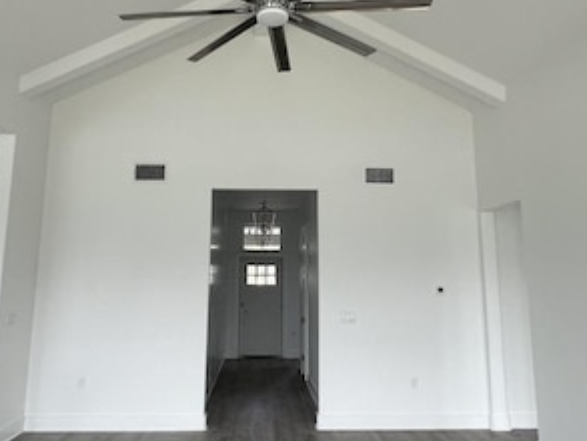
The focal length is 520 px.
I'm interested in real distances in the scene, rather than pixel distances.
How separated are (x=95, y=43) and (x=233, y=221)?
5631 mm

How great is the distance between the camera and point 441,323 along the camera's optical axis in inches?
226

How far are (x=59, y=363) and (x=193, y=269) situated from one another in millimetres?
1662

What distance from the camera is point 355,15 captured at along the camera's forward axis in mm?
5127

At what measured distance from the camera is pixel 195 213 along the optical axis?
5676mm

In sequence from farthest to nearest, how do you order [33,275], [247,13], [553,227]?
[33,275] > [553,227] > [247,13]

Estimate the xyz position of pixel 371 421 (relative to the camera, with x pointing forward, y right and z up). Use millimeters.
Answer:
(5596, 797, -2060)

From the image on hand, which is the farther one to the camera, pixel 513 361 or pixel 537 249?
pixel 513 361

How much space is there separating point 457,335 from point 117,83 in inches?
184

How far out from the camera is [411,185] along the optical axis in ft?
19.3

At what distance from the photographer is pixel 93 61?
4.93 metres

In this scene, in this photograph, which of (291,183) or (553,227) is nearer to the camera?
(553,227)

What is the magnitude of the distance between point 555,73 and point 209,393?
547 centimetres

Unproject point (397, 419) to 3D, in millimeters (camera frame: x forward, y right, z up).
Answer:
(5629, 1073, -2049)

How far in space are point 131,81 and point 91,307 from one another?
253cm

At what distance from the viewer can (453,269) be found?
5802 mm

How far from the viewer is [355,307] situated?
568 centimetres

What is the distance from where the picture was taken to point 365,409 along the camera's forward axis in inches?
221

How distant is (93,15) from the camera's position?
436 centimetres

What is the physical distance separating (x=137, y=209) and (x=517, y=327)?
4.31m

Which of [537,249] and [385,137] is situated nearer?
[537,249]

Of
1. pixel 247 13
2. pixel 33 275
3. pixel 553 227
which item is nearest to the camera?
pixel 247 13

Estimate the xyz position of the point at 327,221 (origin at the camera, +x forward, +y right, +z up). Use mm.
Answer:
(5782, 364, 14)
